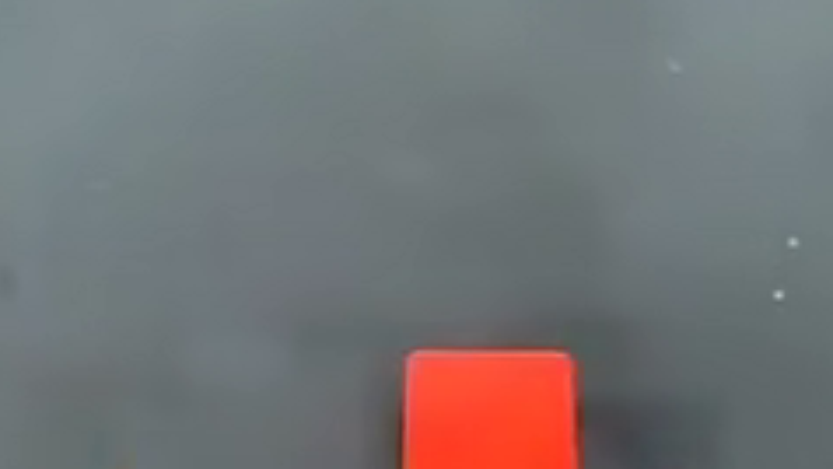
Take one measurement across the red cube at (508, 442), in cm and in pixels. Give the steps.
Physical span ≈ 3.0 cm
Edge pixels: (404, 442), (575, 442)
Apparent span = 575 − 404 = 171 px
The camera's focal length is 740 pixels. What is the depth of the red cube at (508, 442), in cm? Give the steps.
Depth = focal length × physical span ÷ apparent span = 740 × 3.0 ÷ 171 = 13.0 cm
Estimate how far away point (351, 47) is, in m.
0.212
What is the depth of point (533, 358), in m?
0.131
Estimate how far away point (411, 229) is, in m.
0.181
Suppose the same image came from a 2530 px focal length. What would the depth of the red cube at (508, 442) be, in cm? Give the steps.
Depth = focal length × physical span ÷ apparent span = 2530 × 3.0 ÷ 171 = 44.4 cm
